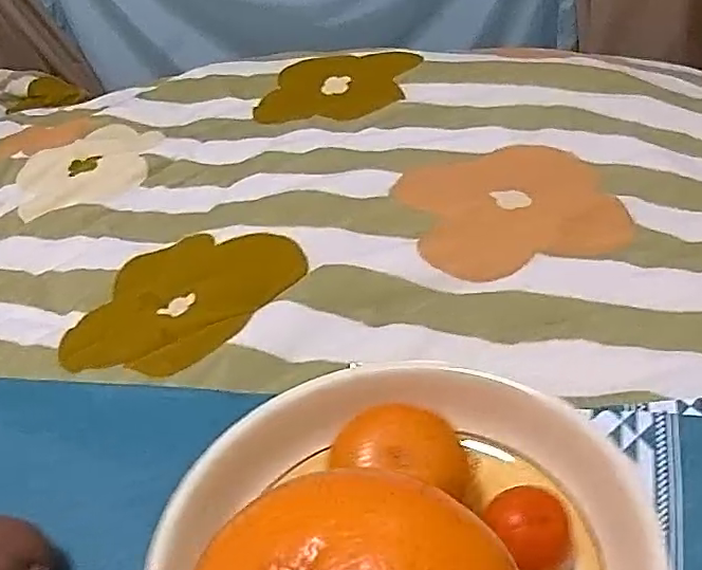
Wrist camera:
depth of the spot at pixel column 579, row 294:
64.1 cm.
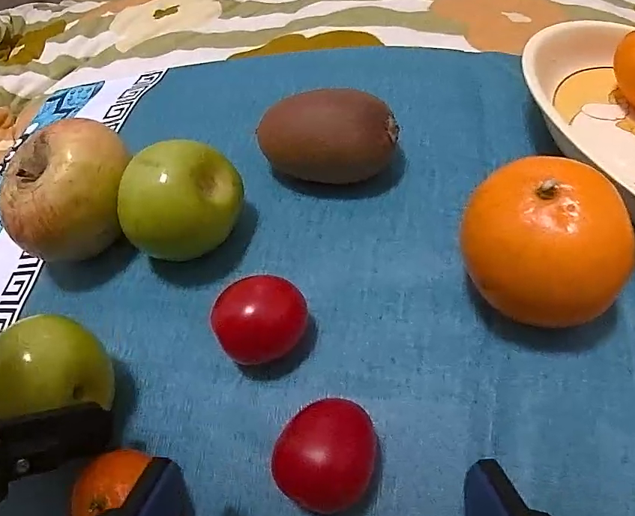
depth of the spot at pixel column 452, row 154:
21.5 cm.
